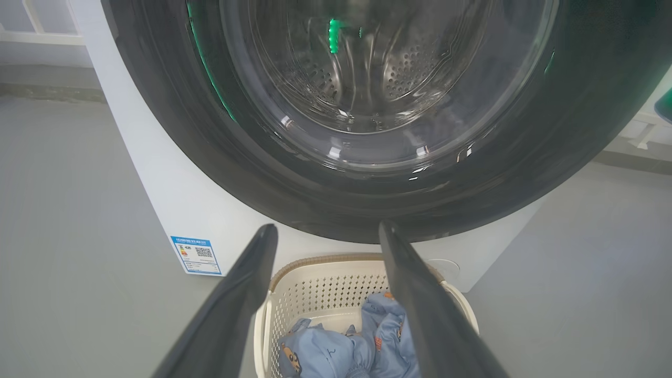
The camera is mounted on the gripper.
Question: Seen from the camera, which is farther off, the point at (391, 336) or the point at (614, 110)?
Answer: the point at (391, 336)

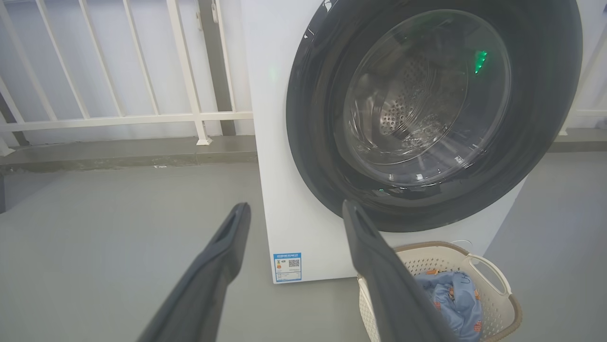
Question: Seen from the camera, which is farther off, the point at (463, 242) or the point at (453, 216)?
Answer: the point at (463, 242)

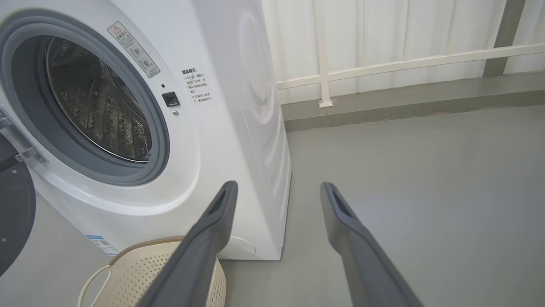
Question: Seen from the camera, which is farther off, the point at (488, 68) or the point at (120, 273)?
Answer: the point at (488, 68)

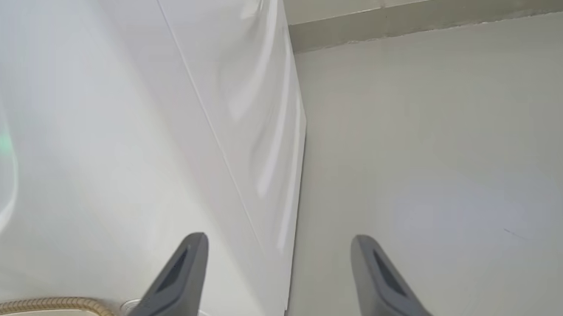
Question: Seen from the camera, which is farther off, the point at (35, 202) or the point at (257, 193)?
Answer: the point at (257, 193)

